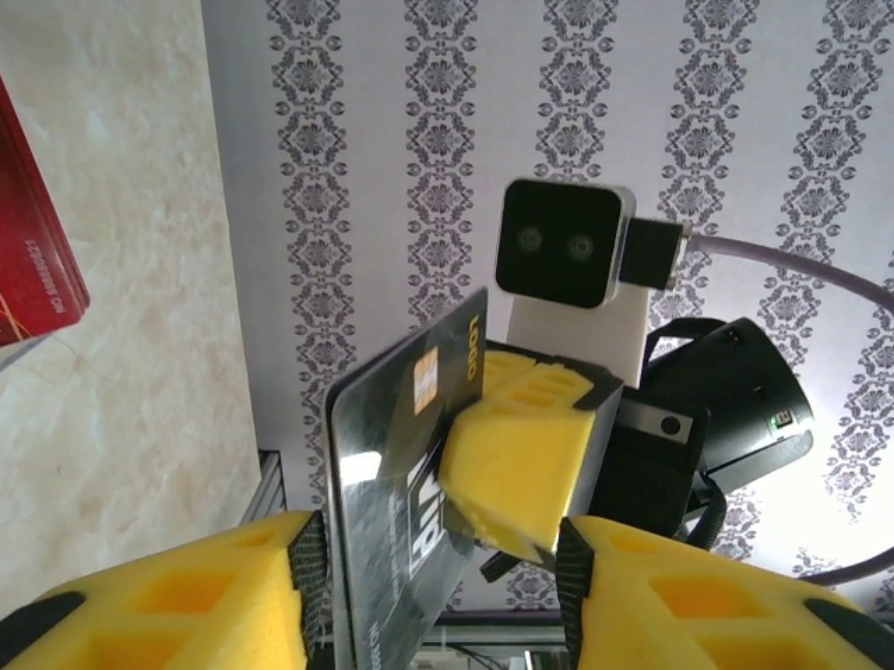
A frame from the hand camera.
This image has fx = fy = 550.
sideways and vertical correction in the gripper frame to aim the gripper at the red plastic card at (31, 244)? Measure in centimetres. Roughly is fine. left 13 centimetres, up 2 centimetres
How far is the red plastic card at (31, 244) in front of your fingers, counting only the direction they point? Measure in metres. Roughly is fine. approximately 0.10 metres
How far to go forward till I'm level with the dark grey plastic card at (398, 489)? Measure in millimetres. approximately 12 millimetres
